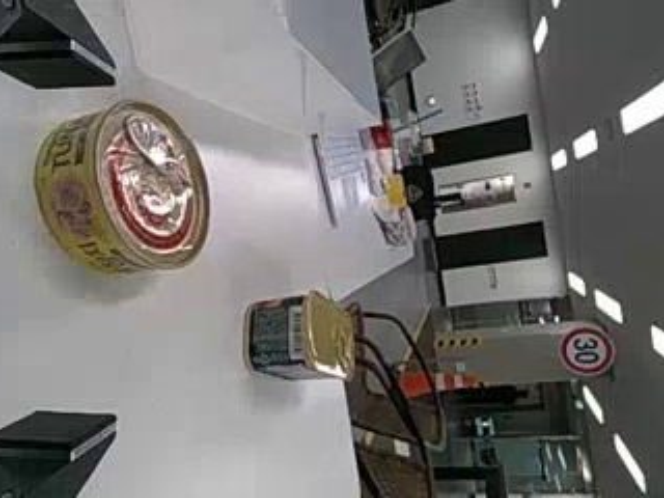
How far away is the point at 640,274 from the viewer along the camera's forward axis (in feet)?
14.43

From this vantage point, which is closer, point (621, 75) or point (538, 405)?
point (621, 75)

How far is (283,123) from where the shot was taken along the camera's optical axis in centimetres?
40.4

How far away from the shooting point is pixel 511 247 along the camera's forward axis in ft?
23.51

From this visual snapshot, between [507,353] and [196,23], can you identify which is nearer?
[196,23]

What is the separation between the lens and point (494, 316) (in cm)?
727.8

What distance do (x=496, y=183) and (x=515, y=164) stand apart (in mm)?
399

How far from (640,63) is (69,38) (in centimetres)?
498.0

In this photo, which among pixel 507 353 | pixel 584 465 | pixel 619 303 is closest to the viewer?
pixel 507 353

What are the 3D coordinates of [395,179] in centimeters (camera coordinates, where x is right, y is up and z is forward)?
(21.0, 23.2, 150.2)

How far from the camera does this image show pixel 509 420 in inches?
271.52

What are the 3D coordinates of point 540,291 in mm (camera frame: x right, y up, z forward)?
(3270, -667, 7050)

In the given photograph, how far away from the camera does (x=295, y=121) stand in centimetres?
40.4

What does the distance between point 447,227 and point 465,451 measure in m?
3.56

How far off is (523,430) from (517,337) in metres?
3.49

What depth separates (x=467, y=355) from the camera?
4416 mm

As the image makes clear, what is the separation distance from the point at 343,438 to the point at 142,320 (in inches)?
12.76

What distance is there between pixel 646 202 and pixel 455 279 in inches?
141.95

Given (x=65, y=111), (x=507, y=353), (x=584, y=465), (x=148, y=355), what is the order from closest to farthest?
(x=65, y=111) < (x=148, y=355) < (x=507, y=353) < (x=584, y=465)

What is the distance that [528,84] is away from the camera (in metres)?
7.01

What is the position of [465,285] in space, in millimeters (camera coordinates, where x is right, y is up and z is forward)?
(2206, -599, 7437)

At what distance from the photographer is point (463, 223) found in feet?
24.26
